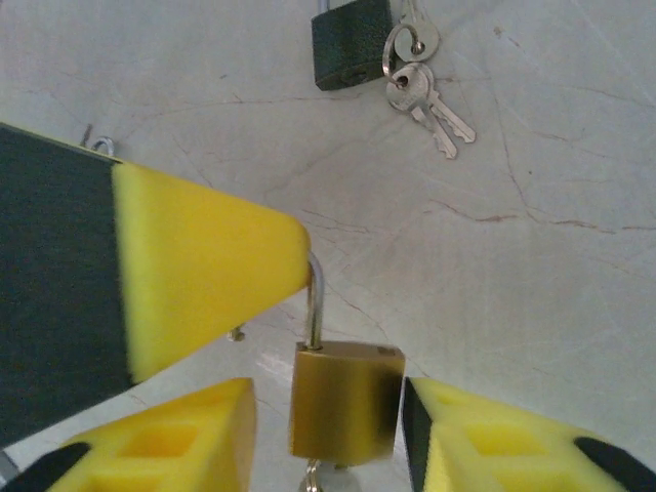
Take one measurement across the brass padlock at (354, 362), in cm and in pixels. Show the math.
Real size ≈ 2.4 cm
Edge pixels: (295, 354), (402, 369)
Size in pixels = sqrt((402 - 295)^2 + (369 - 354)^2) = 108 px
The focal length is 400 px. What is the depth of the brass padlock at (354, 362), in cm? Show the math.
Distance from the camera = focal length * real size / size in pixels = 400 * 2.4 / 108 = 8.9 cm
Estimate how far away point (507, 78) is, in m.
0.138
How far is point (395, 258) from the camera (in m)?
0.152
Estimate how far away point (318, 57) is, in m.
0.159
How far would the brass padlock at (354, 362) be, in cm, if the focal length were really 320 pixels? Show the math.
Distance from the camera = focal length * real size / size in pixels = 320 * 2.4 / 108 = 7.1 cm
